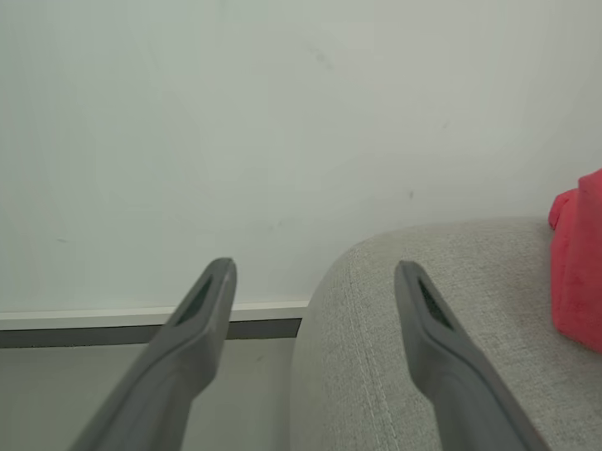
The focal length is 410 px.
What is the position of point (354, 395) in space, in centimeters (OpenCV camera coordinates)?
(2.8, 9.1, 20.9)

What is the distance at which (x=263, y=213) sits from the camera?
0.562 metres

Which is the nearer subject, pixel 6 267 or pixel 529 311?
pixel 529 311

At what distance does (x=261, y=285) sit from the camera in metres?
0.622

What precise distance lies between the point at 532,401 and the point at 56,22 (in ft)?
1.762

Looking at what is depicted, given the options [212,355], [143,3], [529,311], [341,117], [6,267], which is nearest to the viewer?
[212,355]

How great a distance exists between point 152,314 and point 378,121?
43.6 centimetres

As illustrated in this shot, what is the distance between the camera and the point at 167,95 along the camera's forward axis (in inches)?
18.95

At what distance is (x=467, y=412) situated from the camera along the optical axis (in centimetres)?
6.5

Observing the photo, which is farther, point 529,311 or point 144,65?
point 144,65

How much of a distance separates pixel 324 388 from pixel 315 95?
356 millimetres

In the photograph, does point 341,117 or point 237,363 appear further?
point 237,363

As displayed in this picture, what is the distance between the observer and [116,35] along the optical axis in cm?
44.9

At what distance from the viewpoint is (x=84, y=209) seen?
0.546 meters

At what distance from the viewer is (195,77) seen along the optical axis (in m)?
0.473

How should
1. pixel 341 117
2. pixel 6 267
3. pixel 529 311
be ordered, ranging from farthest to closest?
pixel 6 267, pixel 341 117, pixel 529 311

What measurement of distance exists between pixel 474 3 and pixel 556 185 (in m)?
0.281

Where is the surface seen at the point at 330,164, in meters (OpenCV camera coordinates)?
(0.038, -0.080, 0.531)

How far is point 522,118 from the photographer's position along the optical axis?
0.511 metres

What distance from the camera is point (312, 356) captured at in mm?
269

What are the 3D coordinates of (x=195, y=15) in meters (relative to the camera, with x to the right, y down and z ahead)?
(-0.113, -0.223, 0.443)

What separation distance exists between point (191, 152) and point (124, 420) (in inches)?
18.88

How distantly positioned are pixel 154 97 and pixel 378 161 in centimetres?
28.3
